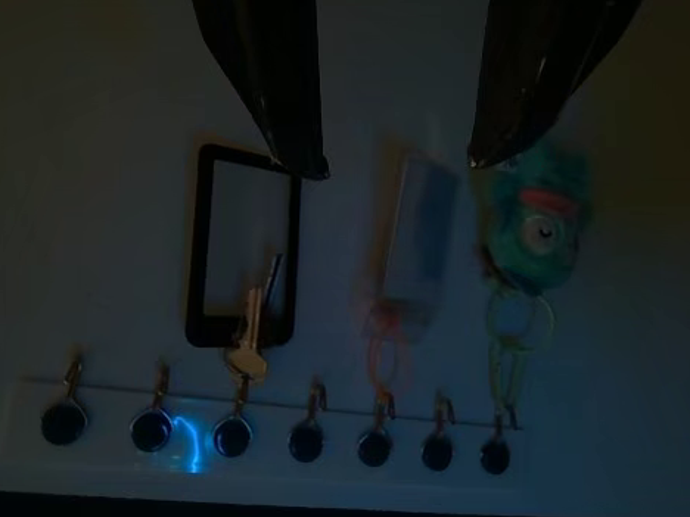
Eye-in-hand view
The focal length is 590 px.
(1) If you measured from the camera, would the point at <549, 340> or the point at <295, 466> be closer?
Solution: The point at <295, 466>
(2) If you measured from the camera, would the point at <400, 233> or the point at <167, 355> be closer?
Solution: The point at <167, 355>
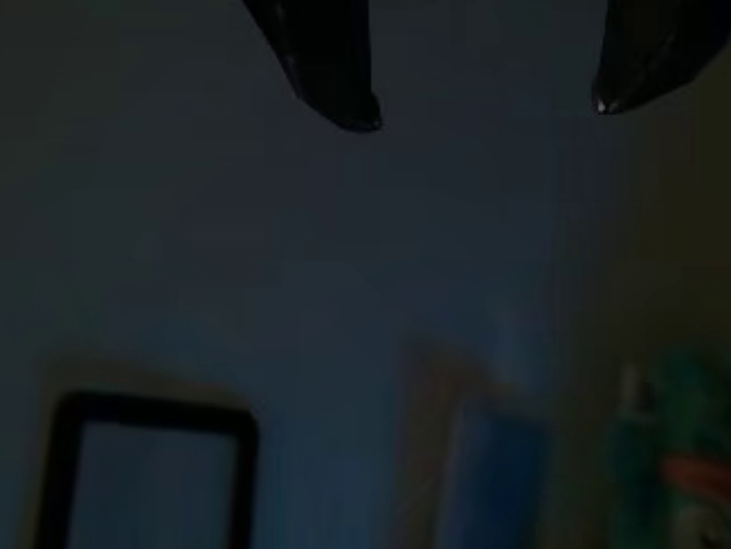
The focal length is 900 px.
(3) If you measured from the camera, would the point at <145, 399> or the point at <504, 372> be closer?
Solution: The point at <145, 399>
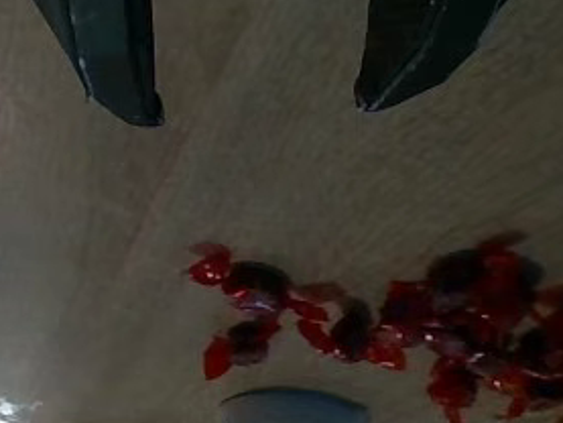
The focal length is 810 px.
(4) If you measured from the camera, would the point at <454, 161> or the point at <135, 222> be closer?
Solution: The point at <454, 161>
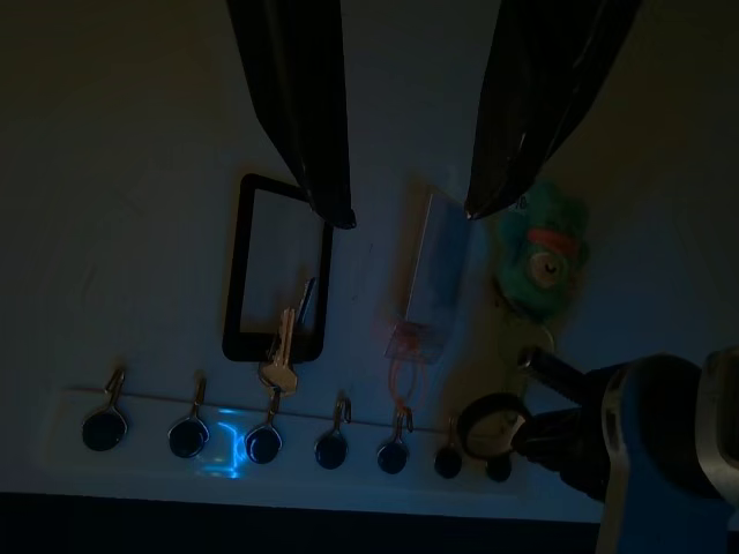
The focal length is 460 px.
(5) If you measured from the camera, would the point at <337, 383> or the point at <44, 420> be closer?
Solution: The point at <44, 420>
